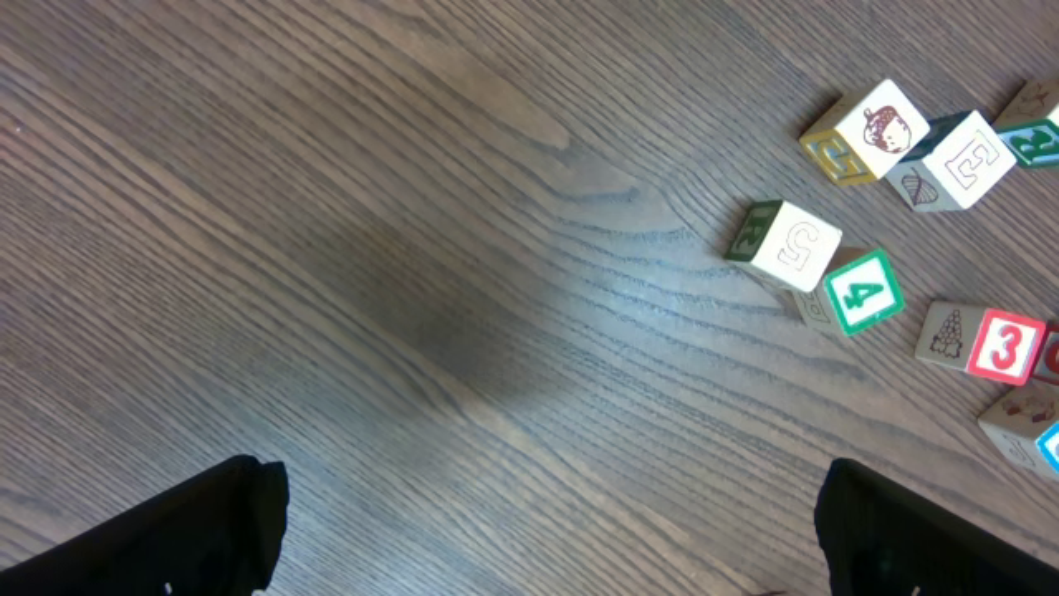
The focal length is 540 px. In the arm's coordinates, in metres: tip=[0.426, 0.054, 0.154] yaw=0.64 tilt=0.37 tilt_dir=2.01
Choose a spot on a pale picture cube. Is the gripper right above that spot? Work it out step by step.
Pale picture cube: pixel (962, 159)
Going straight down, the gripper lands at: (502, 340)
Offset right in the picture ≈ 0.193 m
Offset up in the picture ≈ 0.082 m
Picture right, in the arm's axes = (cos(yaw), sin(yaw)) = (cos(0.64), sin(0.64)) = (0.802, 0.597)
Picture up, in the arm's axes = (-sin(yaw), cos(yaw)) = (-0.597, 0.802)
Move = offset right · picture right + offset up · picture up = 0.193 · (0.802, 0.597) + 0.082 · (-0.597, 0.802) = (0.106, 0.181) m
Goal = tip + move = (0.426, 0.054) + (0.106, 0.181) = (0.532, 0.235) m
Distance to move = √(0.106² + 0.181²) = 0.210 m
Lined up (within 0.02 m)? 0.210 ≥ 0.02, so no
